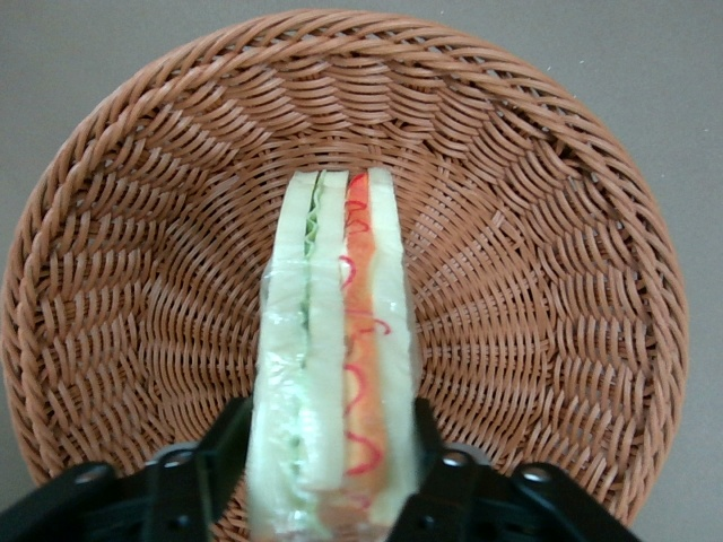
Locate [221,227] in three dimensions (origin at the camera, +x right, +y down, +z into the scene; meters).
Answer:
(-0.072, -0.025, 0.220)

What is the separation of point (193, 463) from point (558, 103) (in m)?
0.173

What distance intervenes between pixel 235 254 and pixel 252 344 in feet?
0.155

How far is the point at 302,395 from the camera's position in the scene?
13.2cm

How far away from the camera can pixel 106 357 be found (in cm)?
22.0

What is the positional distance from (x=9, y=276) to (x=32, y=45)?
12.7 cm

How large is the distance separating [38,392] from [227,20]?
19.7 cm

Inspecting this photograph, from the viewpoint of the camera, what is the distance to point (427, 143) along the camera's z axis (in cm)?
21.1

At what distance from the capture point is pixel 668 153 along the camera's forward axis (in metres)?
0.222

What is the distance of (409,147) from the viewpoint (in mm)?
212

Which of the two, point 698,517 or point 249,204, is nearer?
point 249,204

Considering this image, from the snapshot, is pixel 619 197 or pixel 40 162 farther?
pixel 40 162

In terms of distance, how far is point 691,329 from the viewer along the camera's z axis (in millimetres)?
235

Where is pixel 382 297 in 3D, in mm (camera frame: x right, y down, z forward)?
(6, 7, 153)

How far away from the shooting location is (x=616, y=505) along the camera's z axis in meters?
0.197

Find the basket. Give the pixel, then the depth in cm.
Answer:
[542,260], 21.7 cm

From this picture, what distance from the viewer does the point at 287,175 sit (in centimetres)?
21.5

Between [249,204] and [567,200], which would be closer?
[567,200]
